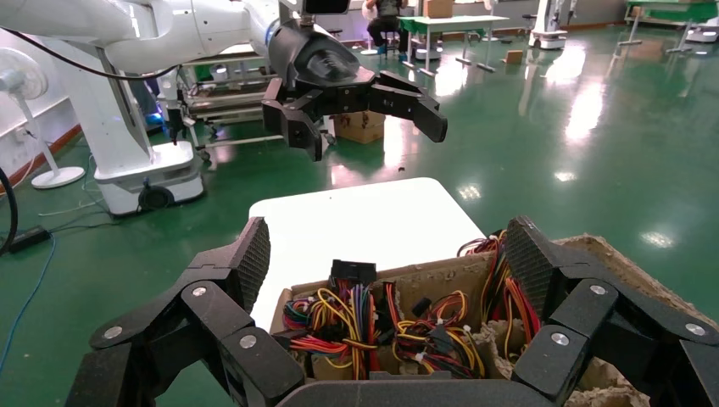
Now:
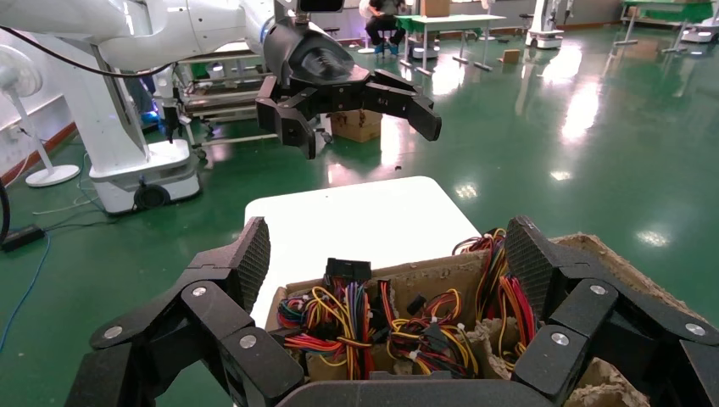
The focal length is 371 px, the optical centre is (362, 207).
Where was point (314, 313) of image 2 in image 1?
[319, 315]
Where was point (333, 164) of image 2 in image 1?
[336, 165]
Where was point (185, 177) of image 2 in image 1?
[189, 179]
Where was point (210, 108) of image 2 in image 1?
[214, 110]
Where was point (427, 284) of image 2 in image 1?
[433, 286]
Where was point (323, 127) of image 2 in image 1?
[326, 129]
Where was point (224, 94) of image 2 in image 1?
[227, 96]
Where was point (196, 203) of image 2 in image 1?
[200, 205]
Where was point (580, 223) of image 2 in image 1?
[585, 224]
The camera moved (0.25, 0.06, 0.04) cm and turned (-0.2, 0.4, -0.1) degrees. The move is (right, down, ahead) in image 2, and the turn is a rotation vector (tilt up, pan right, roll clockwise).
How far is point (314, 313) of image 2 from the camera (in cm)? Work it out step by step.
Same point in image 1: (319, 315)
Lens distortion: small
Corrected for the turn = (319, 315) rotated by (0.2, -0.4, 0.1) degrees = (316, 314)
Shift in x = 316 - 314 = 2 px, too small to triangulate
Estimated depth ~ 36.1 cm
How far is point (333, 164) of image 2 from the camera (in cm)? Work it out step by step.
Same point in image 1: (336, 165)
Lens distortion: small
Corrected for the turn = (336, 165) rotated by (0.2, -0.4, 0.1) degrees = (333, 164)
Shift in x = 333 - 333 = 0 px, too small to triangulate
Estimated depth ~ 268.1 cm
